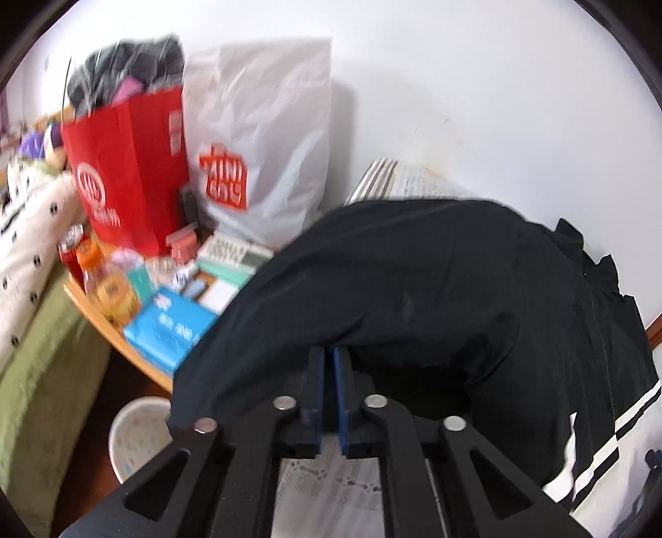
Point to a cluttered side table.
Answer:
[116,334]

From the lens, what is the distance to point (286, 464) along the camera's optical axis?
3.91 inches

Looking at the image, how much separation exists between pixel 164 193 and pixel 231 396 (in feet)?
1.101

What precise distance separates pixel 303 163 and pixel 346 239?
0.194 m

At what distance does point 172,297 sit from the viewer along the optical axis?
0.265 metres

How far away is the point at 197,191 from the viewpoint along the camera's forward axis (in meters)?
0.352

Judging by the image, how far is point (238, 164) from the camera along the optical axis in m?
0.294

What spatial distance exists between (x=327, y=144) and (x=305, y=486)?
383mm

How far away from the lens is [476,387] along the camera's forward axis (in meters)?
0.118

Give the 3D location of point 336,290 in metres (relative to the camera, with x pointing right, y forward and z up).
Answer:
(0.005, 0.156, -0.004)

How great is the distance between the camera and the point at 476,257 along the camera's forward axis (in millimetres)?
177

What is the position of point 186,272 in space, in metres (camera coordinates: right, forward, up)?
(-0.215, 0.345, 0.019)

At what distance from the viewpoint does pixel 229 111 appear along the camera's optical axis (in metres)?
0.230

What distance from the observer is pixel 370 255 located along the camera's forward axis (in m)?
0.174

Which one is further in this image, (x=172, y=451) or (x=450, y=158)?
(x=450, y=158)

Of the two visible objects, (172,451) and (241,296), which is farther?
(241,296)

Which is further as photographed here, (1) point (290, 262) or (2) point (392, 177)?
(2) point (392, 177)

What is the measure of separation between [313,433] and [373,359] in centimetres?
6.5
